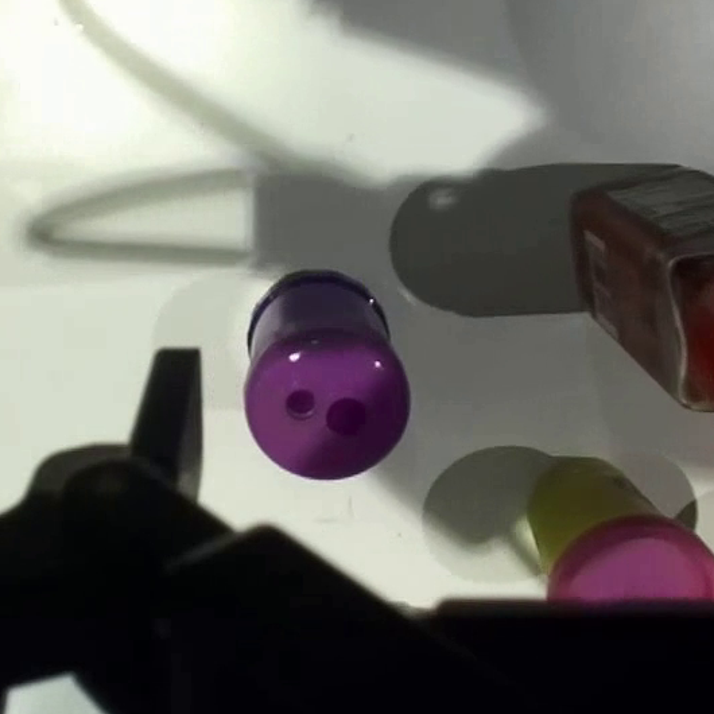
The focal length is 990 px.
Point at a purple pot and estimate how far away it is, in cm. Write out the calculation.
Position in the image: (323, 388)
Endpoints: (245, 375), (406, 375)
Size in the image = 406 − 245 = 161 px
Actual size ≈ 4.1 cm
Depth = focal length × actual size / size in the image = 990 × 4.1 / 161 = 25.2 cm
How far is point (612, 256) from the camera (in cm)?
26.9
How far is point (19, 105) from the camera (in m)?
0.30
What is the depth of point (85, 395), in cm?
32.7
